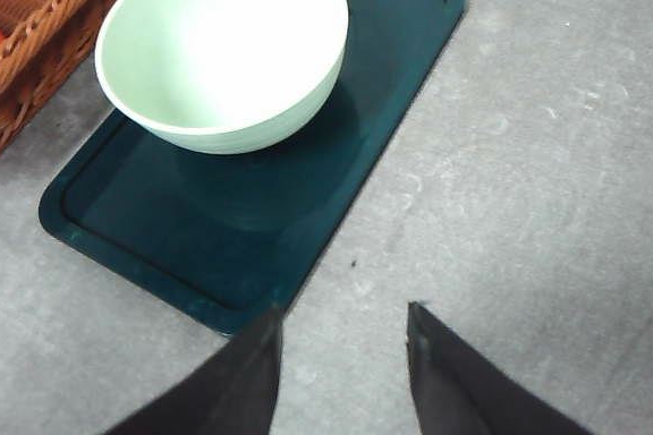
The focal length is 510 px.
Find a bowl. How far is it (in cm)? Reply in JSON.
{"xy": [218, 52], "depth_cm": 32.3}
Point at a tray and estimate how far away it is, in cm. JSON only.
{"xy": [223, 236], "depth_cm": 28.0}
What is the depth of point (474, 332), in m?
0.248
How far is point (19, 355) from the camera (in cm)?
26.4
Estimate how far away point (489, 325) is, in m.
0.249
